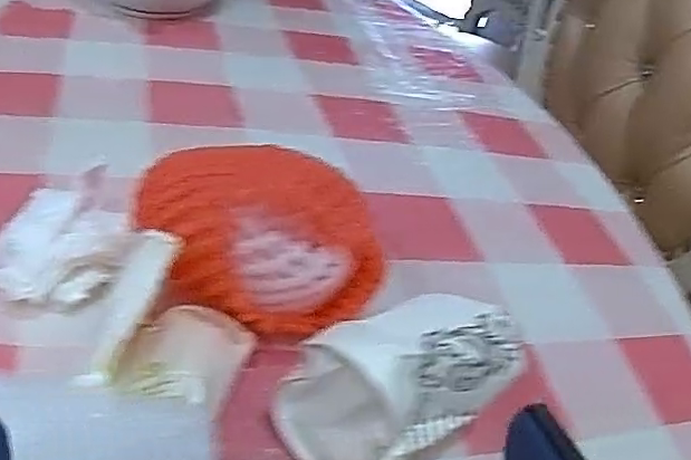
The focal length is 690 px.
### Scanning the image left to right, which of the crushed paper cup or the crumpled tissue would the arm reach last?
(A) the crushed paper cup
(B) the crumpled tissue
(A)

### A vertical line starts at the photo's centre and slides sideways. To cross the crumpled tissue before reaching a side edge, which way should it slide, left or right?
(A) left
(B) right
(A)

